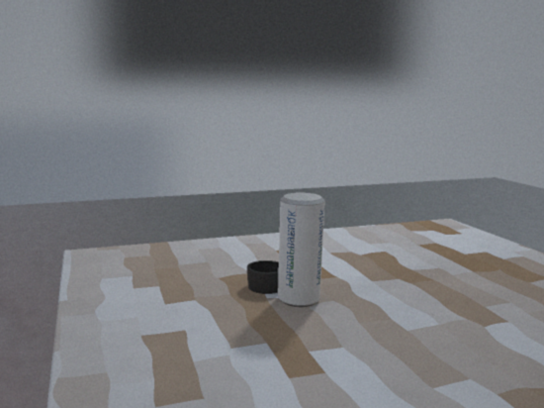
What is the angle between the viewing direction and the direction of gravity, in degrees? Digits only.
77
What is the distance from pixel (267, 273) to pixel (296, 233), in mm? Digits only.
84
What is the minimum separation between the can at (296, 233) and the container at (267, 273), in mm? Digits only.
6
